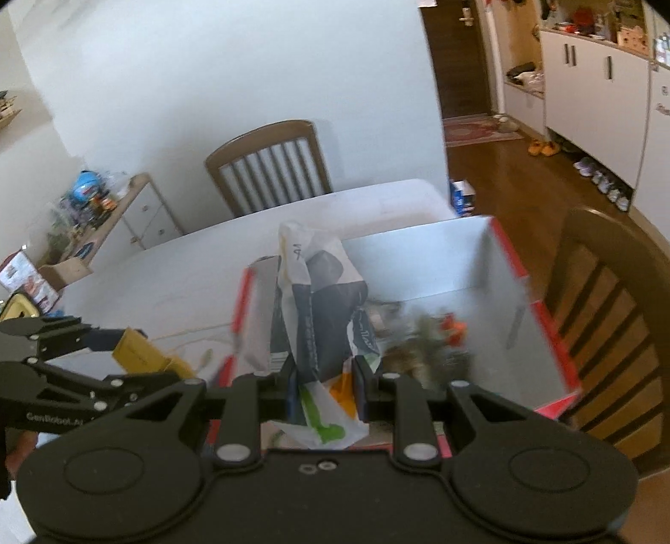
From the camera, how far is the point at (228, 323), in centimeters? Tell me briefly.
Close to 45.5 cm.

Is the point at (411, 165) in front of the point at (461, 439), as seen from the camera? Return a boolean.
false

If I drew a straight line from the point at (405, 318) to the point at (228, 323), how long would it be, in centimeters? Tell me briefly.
Looks like 25.9 cm.

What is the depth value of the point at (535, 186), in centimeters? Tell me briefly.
Depth: 170.1 cm.

